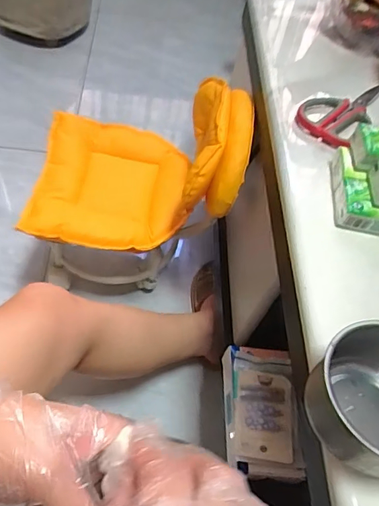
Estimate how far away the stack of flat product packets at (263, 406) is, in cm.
61.3
